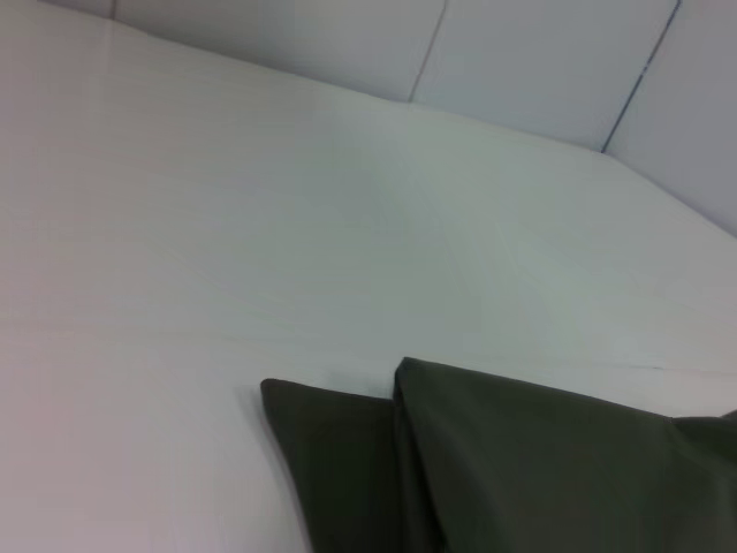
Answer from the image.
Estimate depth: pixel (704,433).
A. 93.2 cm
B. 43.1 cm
B
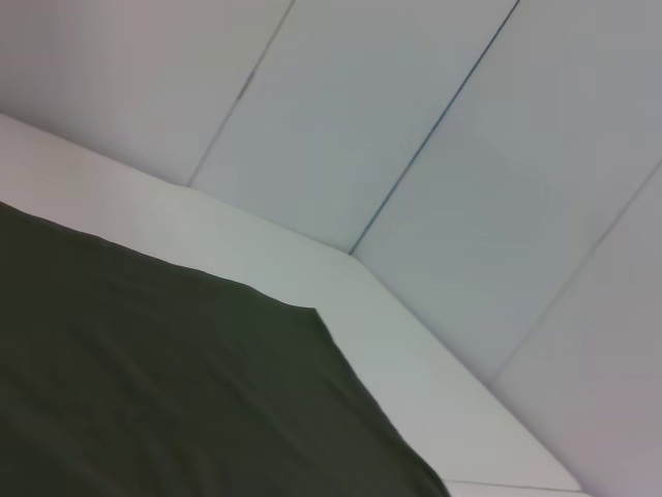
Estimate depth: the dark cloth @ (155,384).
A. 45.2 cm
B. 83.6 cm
A
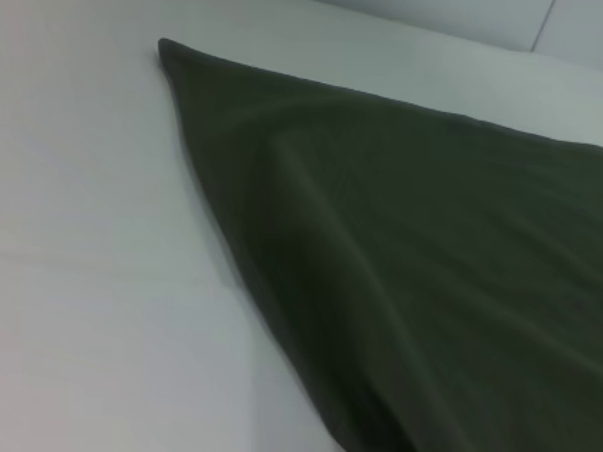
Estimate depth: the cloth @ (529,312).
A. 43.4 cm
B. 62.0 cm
A
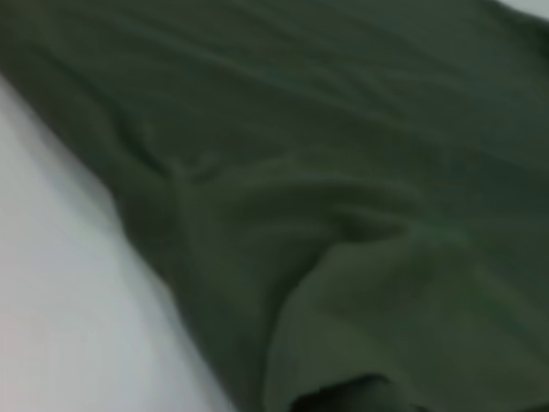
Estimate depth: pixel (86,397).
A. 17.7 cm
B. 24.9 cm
B
